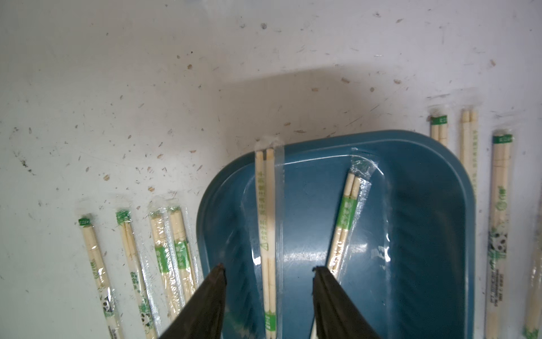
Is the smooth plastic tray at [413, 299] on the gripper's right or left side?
Right
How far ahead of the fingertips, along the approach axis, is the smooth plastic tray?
Roughly 4 cm
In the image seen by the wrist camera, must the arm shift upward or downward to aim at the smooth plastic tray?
Down
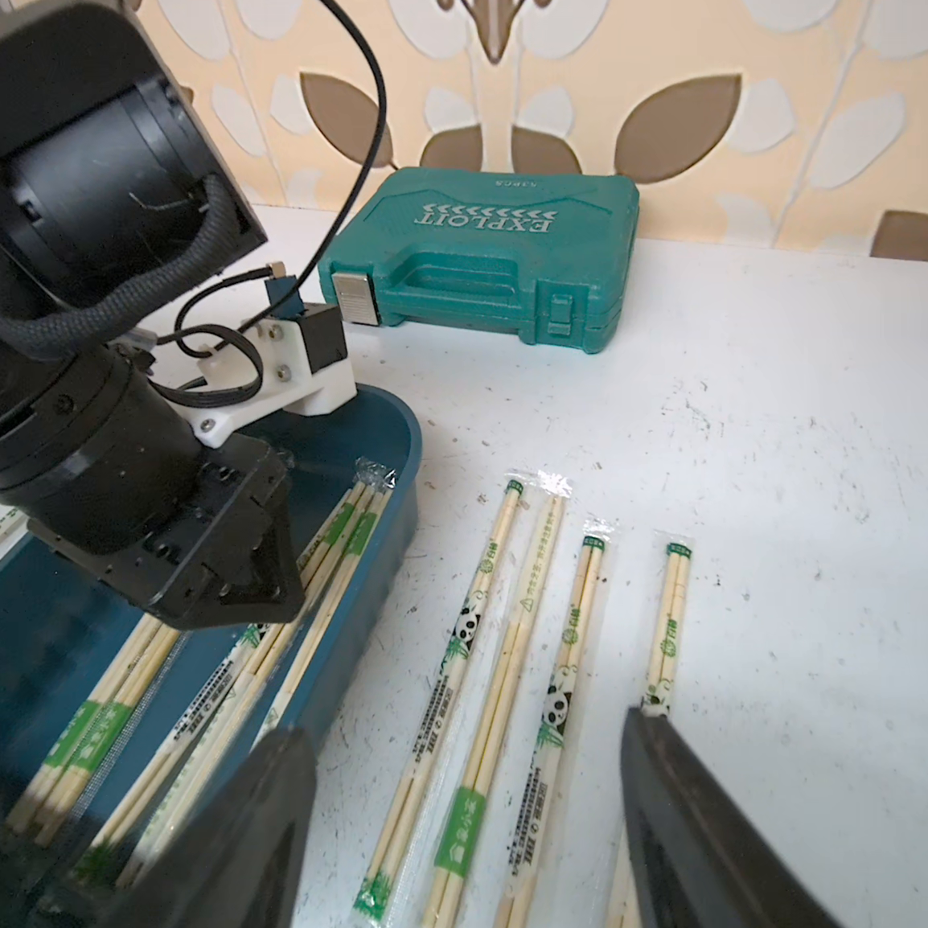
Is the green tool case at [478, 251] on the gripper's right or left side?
Right
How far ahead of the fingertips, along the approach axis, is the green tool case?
Roughly 39 cm
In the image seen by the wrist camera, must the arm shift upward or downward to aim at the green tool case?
Up
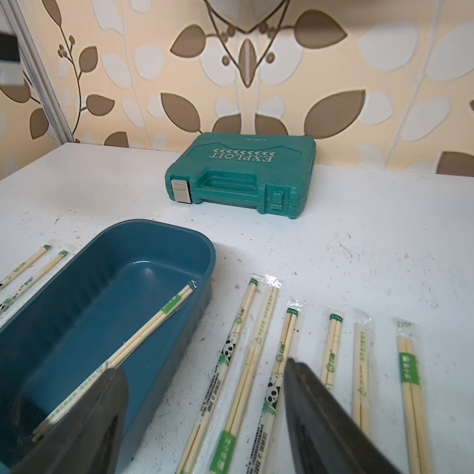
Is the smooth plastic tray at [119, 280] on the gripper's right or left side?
Left
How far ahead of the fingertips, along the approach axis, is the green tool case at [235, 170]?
Roughly 39 cm
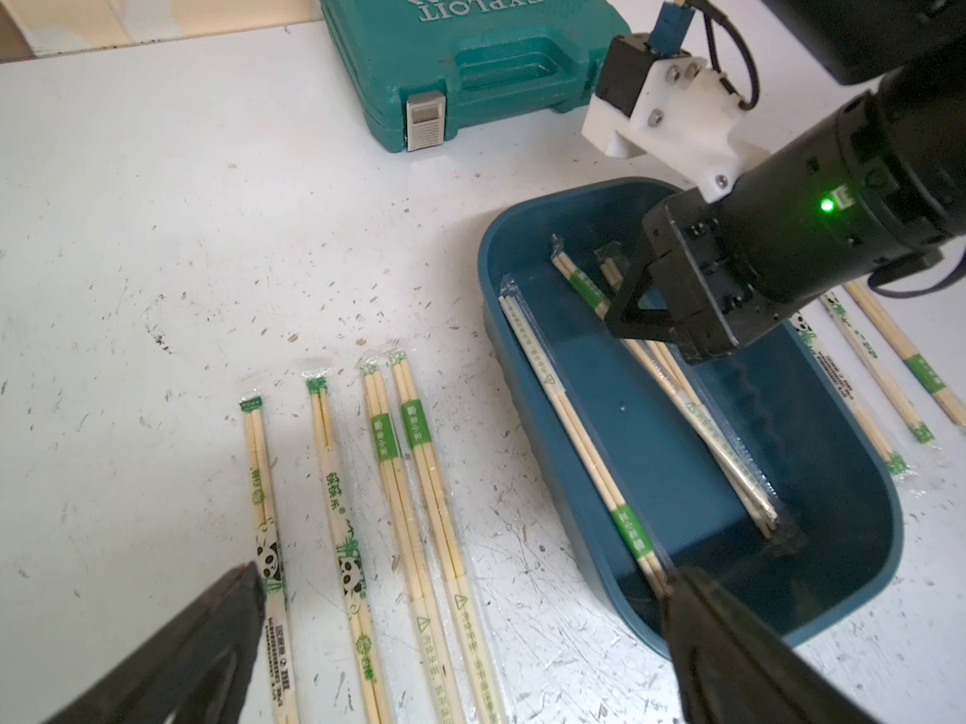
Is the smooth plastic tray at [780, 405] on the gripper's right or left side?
Right
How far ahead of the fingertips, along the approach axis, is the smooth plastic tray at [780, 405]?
Roughly 15 cm
